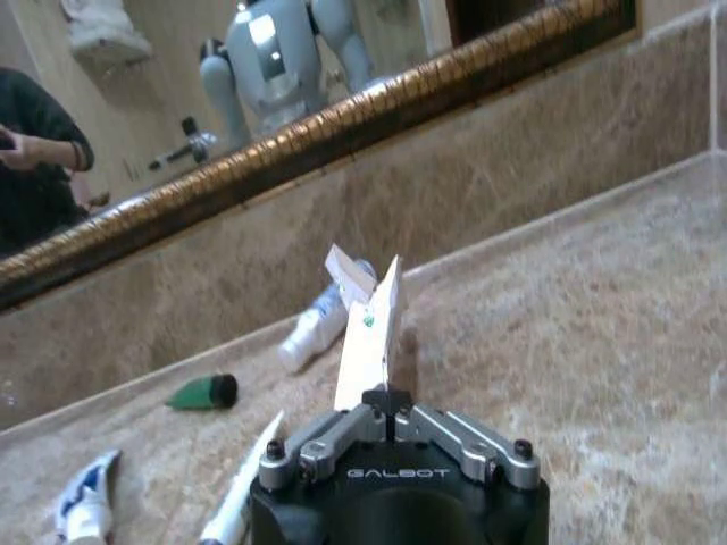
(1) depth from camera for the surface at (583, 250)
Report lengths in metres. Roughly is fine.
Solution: 0.37 m.
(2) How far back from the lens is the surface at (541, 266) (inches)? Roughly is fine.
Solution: 15 in.
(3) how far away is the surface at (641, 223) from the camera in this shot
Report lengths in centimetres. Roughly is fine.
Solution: 37 cm.
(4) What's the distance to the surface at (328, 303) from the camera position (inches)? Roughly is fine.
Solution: 16 in.
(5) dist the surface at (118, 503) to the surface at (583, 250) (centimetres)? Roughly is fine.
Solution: 47 cm.
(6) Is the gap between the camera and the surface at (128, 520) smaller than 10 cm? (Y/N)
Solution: N.
